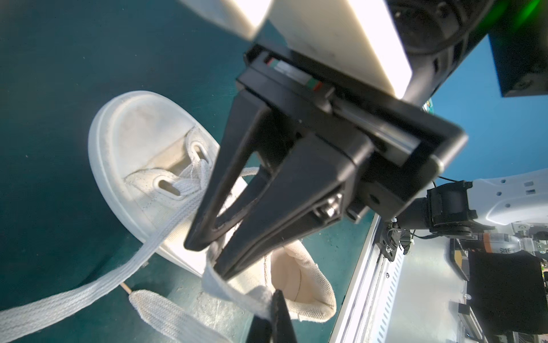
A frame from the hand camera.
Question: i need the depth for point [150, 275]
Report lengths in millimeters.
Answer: 168 millimeters

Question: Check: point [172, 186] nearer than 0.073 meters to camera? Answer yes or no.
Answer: no

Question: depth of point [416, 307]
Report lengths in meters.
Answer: 0.449 meters

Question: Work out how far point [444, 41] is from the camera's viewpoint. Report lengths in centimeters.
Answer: 8.3 centimeters

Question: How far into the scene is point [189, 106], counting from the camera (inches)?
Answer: 8.2 inches

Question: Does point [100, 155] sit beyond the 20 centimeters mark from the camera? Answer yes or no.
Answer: no

